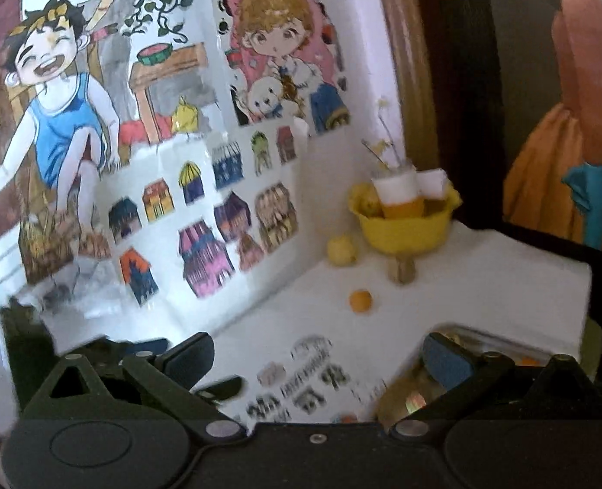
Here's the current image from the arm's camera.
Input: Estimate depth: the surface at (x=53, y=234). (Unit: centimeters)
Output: Roughly 31.3 centimeters.
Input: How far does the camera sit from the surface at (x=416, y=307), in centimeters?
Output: Approximately 47.8 centimeters.
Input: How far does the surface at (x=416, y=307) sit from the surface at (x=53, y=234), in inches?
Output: That's roughly 20.7 inches.
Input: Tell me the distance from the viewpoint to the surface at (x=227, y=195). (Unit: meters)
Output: Around 0.471 meters.
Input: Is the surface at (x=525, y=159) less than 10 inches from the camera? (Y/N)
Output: N.
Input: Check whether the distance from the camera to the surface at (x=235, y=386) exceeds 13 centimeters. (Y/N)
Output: Y.
